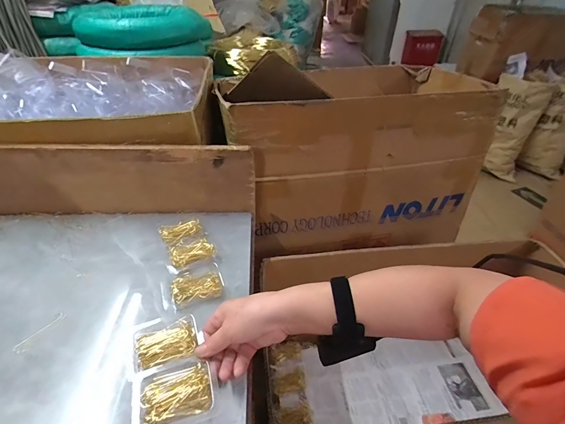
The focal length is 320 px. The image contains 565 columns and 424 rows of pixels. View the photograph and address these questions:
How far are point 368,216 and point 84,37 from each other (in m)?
1.149

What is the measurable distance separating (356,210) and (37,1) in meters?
1.400

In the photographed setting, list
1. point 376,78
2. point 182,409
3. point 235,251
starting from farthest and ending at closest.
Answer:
point 376,78
point 235,251
point 182,409

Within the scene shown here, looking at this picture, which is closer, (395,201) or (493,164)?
(395,201)

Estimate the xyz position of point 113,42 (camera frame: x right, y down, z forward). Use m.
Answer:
(-0.579, -0.583, 1.094)

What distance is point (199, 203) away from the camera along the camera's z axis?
0.633 metres

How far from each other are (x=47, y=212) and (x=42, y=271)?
0.171 metres

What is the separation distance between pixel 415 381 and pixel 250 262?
533 millimetres

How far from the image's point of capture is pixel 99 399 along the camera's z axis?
0.366 m

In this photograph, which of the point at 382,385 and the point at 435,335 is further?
the point at 382,385

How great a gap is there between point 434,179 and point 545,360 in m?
0.594

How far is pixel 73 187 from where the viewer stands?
597 mm

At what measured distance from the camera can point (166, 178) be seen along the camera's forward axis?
23.21 inches

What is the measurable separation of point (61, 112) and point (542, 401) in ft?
2.676

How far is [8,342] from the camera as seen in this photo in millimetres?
418

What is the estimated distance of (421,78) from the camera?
95.9 centimetres

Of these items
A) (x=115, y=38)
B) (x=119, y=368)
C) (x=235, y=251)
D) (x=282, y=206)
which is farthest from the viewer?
(x=115, y=38)

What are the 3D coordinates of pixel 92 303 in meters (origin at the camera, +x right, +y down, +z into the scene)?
(-0.282, 0.136, 0.472)

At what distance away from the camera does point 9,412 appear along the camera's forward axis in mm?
358

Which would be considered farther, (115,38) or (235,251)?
(115,38)

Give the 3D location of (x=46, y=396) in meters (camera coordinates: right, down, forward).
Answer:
(-0.276, 0.215, 0.373)

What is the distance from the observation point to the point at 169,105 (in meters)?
0.703

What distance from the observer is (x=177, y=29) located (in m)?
1.140
